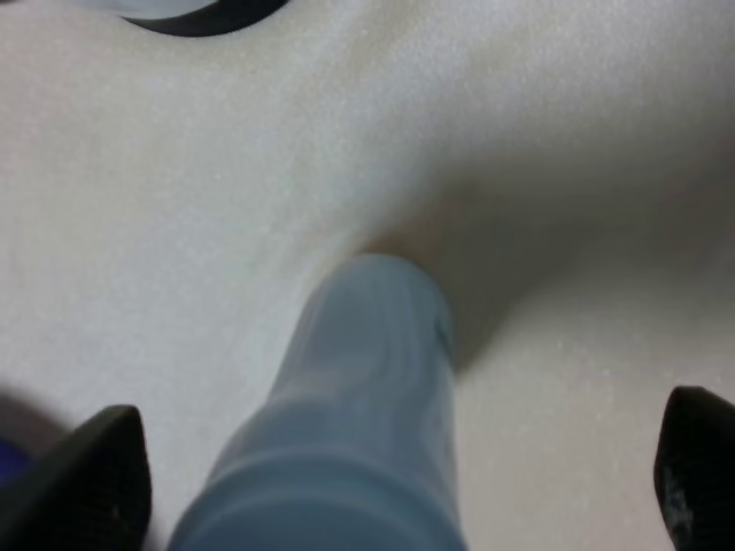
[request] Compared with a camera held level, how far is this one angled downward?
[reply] 75 degrees
